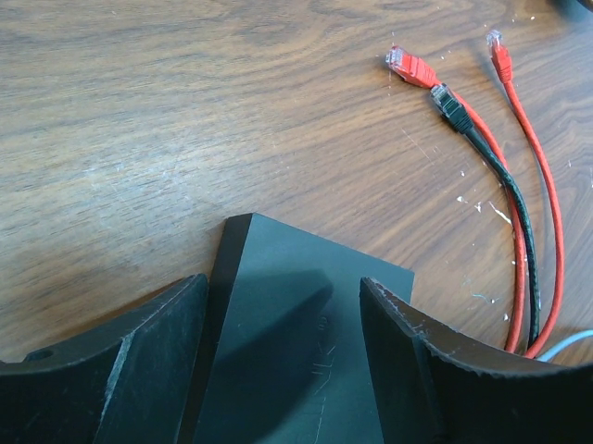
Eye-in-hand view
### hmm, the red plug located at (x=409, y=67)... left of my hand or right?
right

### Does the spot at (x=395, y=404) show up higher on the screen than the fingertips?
no

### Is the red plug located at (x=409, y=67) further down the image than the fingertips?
no

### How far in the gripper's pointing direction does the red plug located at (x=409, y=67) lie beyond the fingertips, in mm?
147 mm

